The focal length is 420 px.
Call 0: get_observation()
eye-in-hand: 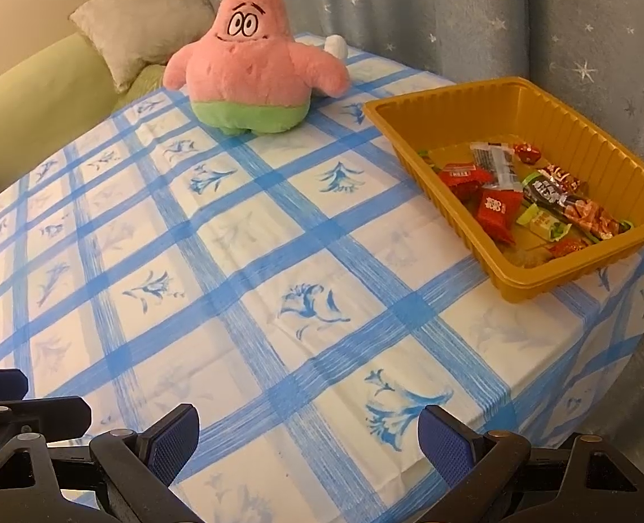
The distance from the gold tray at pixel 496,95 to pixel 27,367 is 59 cm.
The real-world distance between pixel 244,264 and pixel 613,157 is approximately 37 cm.
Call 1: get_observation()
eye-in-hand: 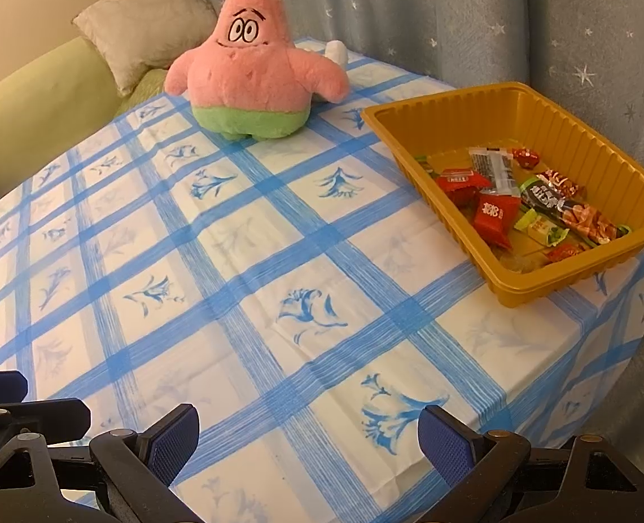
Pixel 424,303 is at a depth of 32 cm.
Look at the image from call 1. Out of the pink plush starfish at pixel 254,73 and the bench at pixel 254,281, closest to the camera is the bench.
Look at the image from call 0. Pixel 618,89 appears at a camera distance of 41 cm.
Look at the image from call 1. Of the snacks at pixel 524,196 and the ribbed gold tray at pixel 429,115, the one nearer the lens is the snacks.
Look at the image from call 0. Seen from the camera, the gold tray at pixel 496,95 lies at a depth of 43 cm.
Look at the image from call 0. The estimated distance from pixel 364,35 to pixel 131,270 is 63 cm.
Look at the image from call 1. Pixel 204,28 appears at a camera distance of 126 cm.
